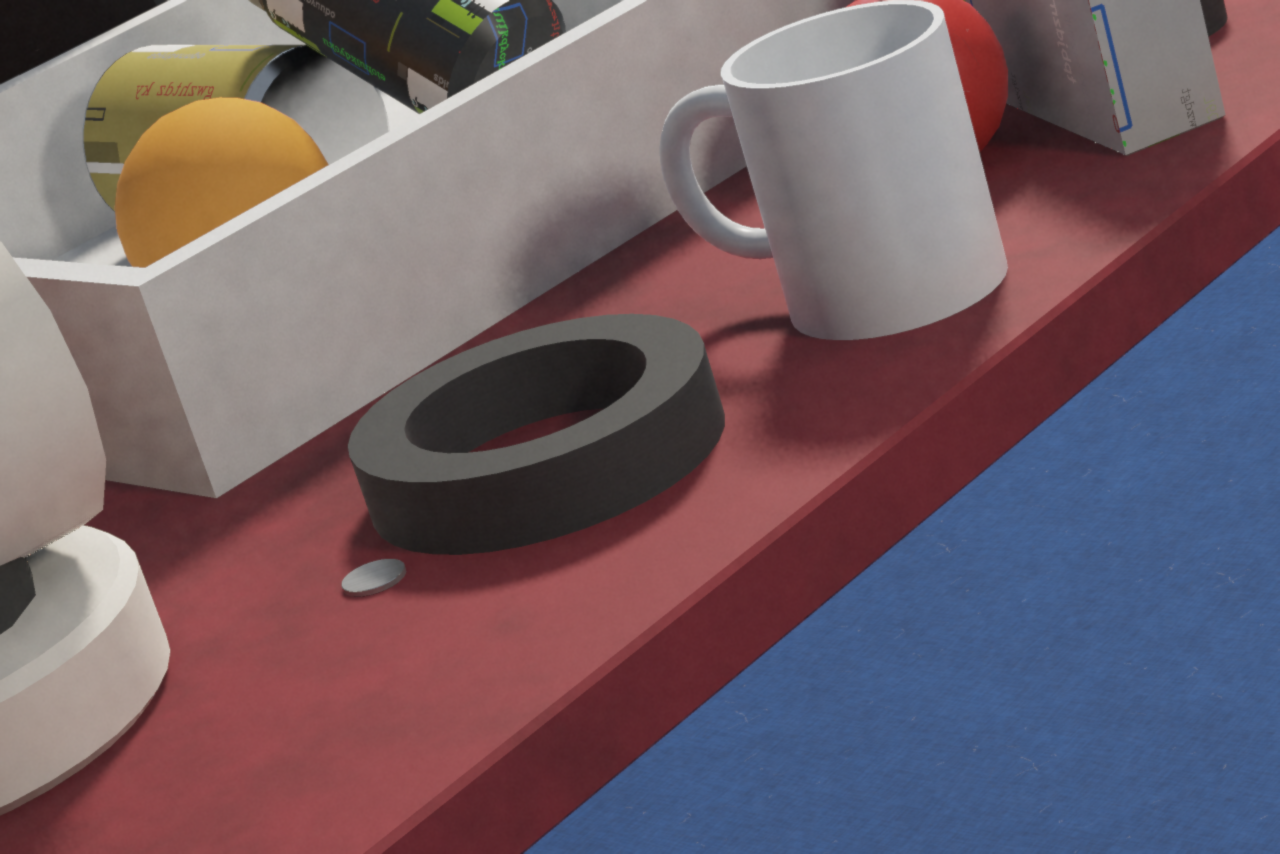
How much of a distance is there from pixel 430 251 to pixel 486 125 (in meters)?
0.049

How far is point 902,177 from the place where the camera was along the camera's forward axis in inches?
38.29

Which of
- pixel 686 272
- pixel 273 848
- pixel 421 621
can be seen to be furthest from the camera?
pixel 686 272

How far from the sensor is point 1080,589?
8.090ft

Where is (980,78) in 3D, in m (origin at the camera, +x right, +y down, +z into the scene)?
(0.115, -0.117, 1.081)

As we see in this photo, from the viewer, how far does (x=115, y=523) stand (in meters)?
1.031

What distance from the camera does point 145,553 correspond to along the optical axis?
1.000 meters

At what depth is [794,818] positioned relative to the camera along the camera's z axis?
7.448 feet

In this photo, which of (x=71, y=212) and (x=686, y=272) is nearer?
(x=686, y=272)

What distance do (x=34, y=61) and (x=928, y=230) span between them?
23.55 inches

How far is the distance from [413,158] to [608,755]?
0.299m

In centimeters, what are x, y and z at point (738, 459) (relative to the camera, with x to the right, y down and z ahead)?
(2.9, 0.9, 93.5)

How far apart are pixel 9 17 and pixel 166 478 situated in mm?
454

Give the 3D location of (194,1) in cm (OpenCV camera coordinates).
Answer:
(-18.8, -18.0, 135.4)

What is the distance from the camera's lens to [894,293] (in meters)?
0.985

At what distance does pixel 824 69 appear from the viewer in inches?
40.46

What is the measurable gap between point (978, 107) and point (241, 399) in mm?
267

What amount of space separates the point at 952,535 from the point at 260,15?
4.371 ft

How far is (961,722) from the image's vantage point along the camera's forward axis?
2328 millimetres

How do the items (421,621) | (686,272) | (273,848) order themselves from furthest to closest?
1. (686,272)
2. (421,621)
3. (273,848)

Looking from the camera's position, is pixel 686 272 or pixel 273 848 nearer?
pixel 273 848

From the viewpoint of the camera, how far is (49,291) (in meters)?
1.037
